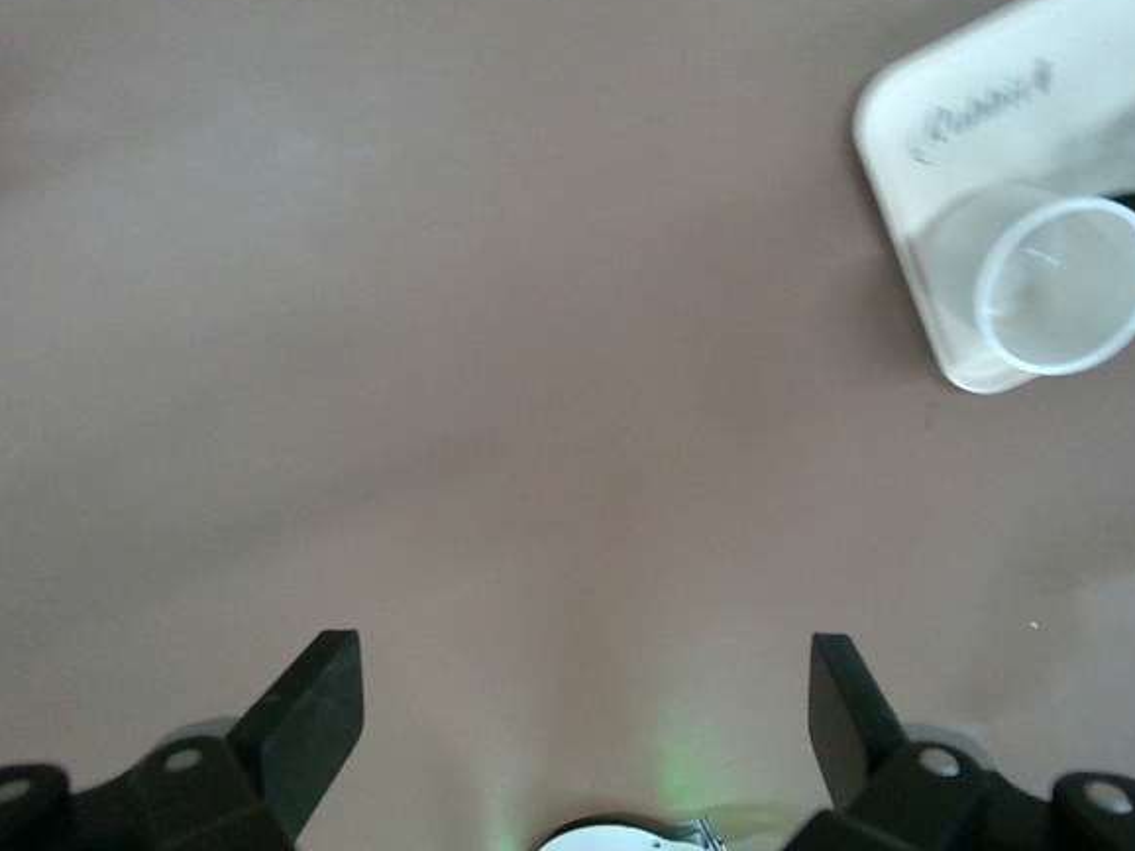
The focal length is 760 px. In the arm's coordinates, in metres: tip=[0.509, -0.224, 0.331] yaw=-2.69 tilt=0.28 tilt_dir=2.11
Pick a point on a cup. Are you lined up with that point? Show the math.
Cup: pixel (1061, 282)
Going straight down, the gripper lands at: (601, 295)
Offset right in the image ~ 0.287 m
Offset up in the image ~ 0.007 m
Image right, in the arm's axes = (cos(yaw), sin(yaw)) = (cos(-2.69), sin(-2.69)) = (-0.900, -0.436)
Image up, in the arm's axes = (-sin(yaw), cos(yaw)) = (0.436, -0.900)
Move = offset right * image right + offset up * image up = 0.287 * (-0.900, -0.436) + 0.007 * (0.436, -0.900) = (-0.255, -0.131) m
Goal = tip + move = (0.509, -0.224) + (-0.255, -0.131) = (0.254, -0.355) m
Distance to move = sqrt((-0.255)**2 + (-0.131)**2) = 0.287 m
Lined up (within 0.02 m)? 0.287 >= 0.02, so no
